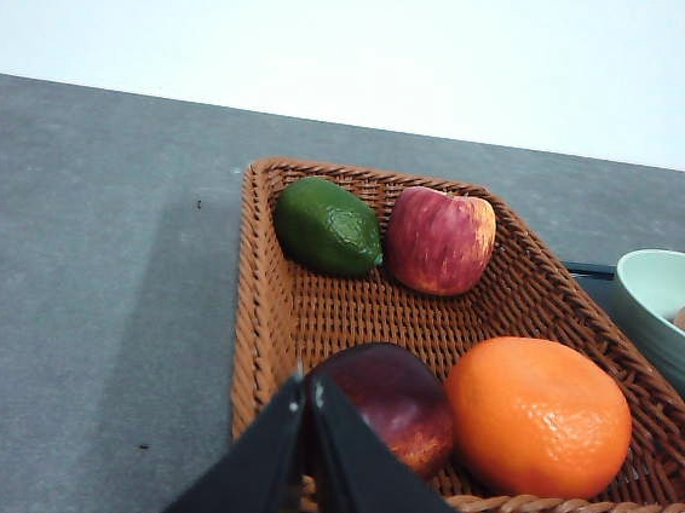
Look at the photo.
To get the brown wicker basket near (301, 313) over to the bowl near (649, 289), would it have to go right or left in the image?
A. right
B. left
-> A. right
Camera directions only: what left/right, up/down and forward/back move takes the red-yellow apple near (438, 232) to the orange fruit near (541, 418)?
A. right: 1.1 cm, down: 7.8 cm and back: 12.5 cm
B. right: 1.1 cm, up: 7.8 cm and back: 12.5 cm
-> A. right: 1.1 cm, down: 7.8 cm and back: 12.5 cm
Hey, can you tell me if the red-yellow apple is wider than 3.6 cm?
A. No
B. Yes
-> B. Yes
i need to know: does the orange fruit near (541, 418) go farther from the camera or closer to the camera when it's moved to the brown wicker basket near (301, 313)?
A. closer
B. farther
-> B. farther
